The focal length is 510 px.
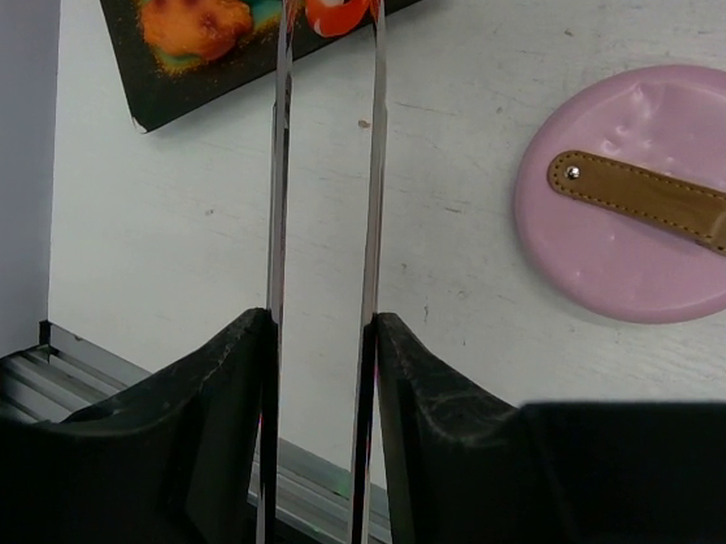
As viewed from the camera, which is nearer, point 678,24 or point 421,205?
point 678,24

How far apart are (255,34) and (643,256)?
0.221m

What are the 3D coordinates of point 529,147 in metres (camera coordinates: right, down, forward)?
(0.075, -0.056, 0.231)

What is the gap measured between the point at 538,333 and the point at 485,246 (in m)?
0.051

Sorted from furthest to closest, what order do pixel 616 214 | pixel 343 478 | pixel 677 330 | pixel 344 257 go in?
1. pixel 343 478
2. pixel 344 257
3. pixel 677 330
4. pixel 616 214

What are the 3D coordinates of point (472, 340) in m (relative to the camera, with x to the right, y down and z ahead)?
(0.058, 0.037, 0.274)

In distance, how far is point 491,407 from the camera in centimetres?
8.0

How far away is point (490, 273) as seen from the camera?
264mm

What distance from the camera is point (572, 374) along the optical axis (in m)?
0.257

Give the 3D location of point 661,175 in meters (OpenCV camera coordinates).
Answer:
(0.115, -0.037, 0.200)

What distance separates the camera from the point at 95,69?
348 millimetres

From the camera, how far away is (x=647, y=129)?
20.4 cm

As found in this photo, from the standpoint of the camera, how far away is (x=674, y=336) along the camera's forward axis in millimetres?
236

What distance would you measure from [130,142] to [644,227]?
31.6 centimetres

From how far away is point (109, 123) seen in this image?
35.1cm

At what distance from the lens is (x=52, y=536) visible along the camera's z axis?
0.149ft

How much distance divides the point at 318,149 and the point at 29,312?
0.350m

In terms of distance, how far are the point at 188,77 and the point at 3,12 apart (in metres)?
0.199

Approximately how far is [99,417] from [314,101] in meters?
0.245

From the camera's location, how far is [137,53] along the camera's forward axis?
11.91 inches

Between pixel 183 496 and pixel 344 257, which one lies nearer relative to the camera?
pixel 183 496

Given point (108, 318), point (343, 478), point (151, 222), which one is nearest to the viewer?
point (343, 478)

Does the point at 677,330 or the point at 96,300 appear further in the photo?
the point at 96,300
